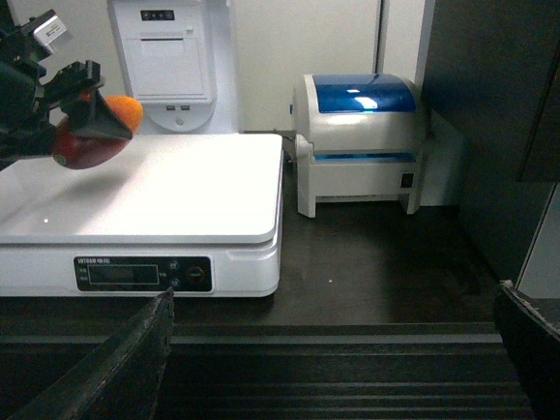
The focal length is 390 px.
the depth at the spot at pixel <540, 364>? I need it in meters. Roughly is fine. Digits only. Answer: 0.08
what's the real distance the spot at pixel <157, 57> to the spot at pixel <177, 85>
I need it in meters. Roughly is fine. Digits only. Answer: 0.05
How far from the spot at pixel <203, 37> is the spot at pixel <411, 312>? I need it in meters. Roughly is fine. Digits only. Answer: 0.47
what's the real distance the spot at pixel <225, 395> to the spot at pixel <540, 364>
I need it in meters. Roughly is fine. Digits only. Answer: 0.43
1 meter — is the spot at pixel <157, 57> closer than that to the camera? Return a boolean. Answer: true
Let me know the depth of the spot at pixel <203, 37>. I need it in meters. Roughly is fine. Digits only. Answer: 0.58
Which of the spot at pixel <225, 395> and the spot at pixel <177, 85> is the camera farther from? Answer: spot at pixel <177, 85>
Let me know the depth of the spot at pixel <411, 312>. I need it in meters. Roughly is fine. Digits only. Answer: 0.39
